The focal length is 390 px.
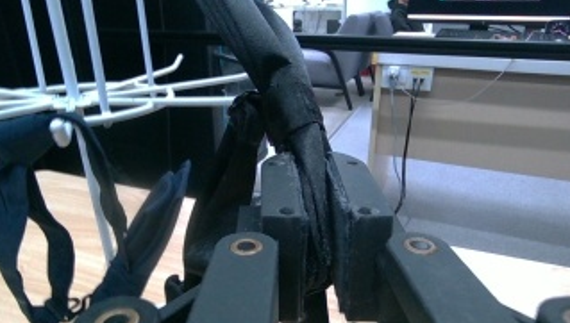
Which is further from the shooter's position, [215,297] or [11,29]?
[11,29]

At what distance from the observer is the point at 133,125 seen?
4.737 ft

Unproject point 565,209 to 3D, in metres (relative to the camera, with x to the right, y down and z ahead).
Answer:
(1.260, 0.217, 1.745)

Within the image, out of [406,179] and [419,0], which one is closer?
[419,0]

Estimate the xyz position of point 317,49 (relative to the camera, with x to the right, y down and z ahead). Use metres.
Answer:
(0.083, -0.290, 1.008)

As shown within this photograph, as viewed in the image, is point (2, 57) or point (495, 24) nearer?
point (2, 57)

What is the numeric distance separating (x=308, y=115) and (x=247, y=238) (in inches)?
1.97

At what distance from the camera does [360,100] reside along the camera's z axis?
11.395ft

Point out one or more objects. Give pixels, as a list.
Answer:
- bow tie (281,106)

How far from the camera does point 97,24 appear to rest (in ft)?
4.442

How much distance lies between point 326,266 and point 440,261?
0.092 ft

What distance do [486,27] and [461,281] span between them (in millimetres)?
1782

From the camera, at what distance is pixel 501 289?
35.8cm

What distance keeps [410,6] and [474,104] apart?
0.566 meters

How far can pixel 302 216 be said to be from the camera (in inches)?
3.13

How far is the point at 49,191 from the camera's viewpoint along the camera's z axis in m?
0.539

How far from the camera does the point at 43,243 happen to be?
42.5 cm

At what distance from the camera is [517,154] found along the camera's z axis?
1324 millimetres
